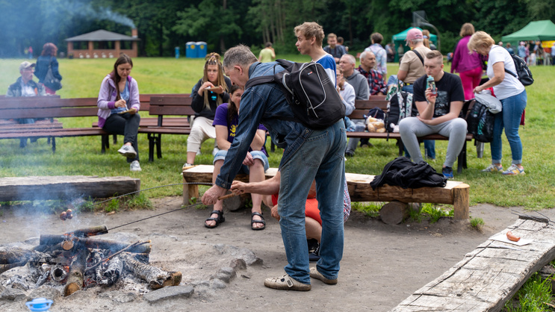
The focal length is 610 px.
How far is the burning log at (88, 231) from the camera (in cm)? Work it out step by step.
Opposite edges: (64, 234), (106, 226)
Real size ≈ 33.0 cm
Size in the image = √((106 - 64)² + (234 - 226)²) = 43 px
Depth = focal length × real size / size in the image = 610 × 33.0 / 43 = 468.1 cm
